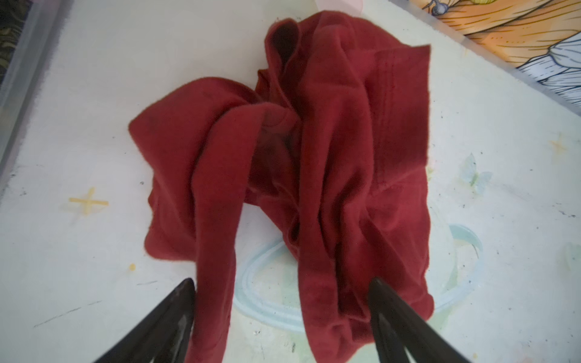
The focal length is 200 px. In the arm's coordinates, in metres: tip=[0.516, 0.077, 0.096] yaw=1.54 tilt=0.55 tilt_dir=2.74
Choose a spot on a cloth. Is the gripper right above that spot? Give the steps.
Cloth: at (314, 157)
Going straight down, the gripper lands at: (261, 243)
Offset right in the picture ≈ 0.018 m
Offset up in the picture ≈ 0.060 m
Picture right, in the arm's axes = (cos(yaw), sin(yaw)) = (cos(1.54), sin(1.54)) = (0.031, 1.000)
Picture up, in the arm's axes = (-sin(yaw), cos(yaw)) = (-1.000, 0.031)
Move = offset right × picture right + offset up × picture up = 0.018 × (0.031, 1.000) + 0.060 × (-1.000, 0.031) = (-0.059, 0.020) m
New position = tip + move = (0.516, 0.077) + (-0.059, 0.020) = (0.457, 0.097) m
Length of the move = √((-0.059)² + 0.020²) = 0.062 m
Lined up (within 0.02 m)? 0.062 ≥ 0.02, so no
